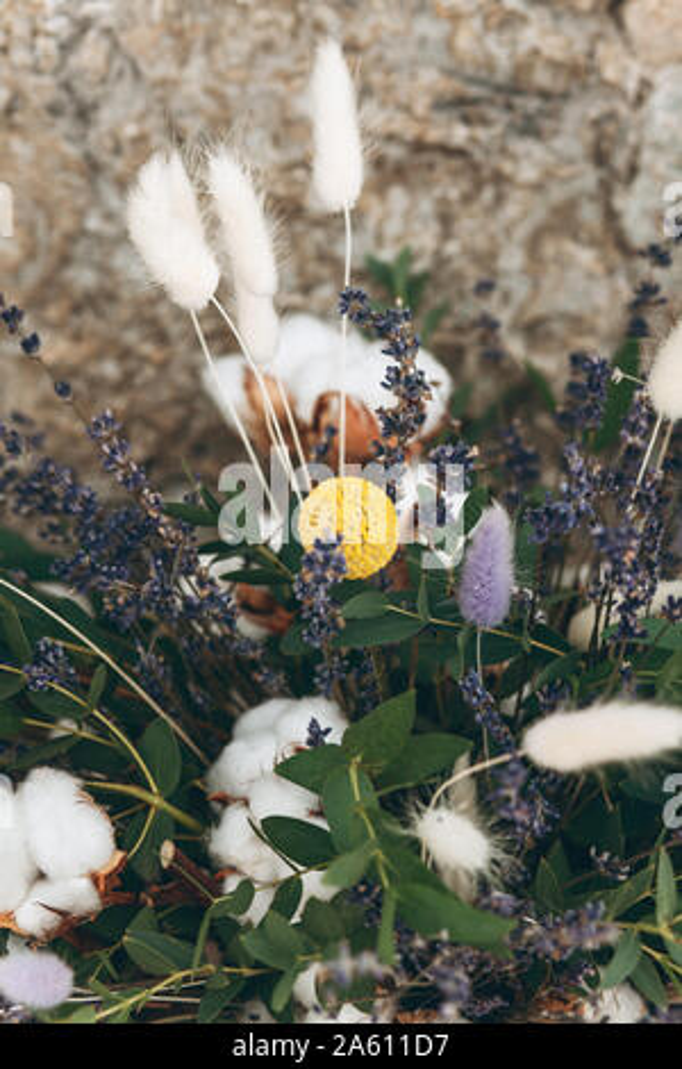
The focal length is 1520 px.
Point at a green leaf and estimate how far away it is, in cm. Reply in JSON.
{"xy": [451, 917], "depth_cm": 38.6}
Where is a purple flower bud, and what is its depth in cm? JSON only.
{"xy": [487, 572], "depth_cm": 39.8}
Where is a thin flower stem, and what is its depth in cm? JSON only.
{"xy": [344, 342], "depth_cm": 47.9}
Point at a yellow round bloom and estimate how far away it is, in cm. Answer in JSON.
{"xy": [351, 521], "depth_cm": 43.6}
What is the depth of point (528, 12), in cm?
58.3
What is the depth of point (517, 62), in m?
0.59
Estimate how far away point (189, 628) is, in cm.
49.7
